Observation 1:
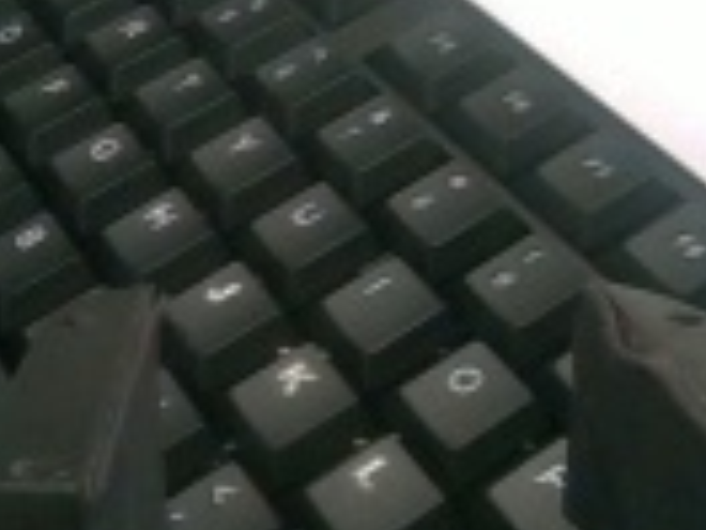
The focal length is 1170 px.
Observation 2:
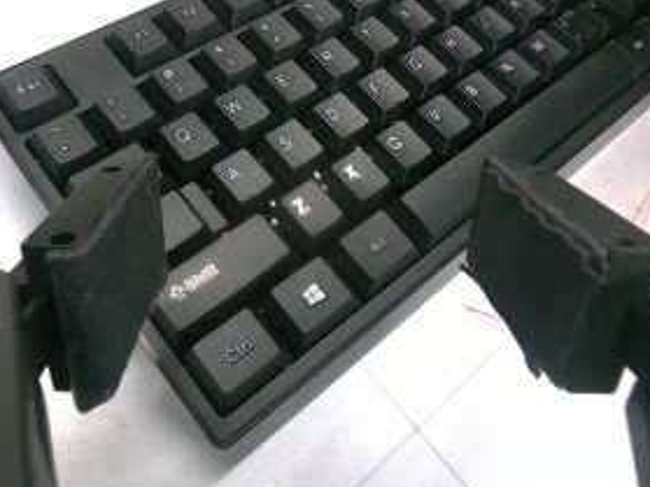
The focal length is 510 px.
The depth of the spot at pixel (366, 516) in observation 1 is 14.8 cm.
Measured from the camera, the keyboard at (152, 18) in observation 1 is 21.1 cm away.
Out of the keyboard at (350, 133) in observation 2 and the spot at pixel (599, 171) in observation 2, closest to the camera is the keyboard at (350, 133) in observation 2.
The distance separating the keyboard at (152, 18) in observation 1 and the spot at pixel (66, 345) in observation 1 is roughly 13.2 cm.
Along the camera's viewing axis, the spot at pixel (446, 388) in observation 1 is 15.9 cm out.
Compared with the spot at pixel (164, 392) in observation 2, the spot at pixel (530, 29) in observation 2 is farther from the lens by 6.4 cm.
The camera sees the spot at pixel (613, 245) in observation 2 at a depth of 7.7 cm.
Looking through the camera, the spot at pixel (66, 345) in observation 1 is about 9.0 cm away.
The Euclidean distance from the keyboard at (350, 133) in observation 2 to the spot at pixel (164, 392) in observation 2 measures 9.0 cm.
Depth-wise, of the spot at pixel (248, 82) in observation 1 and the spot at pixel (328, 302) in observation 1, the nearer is the spot at pixel (328, 302) in observation 1.
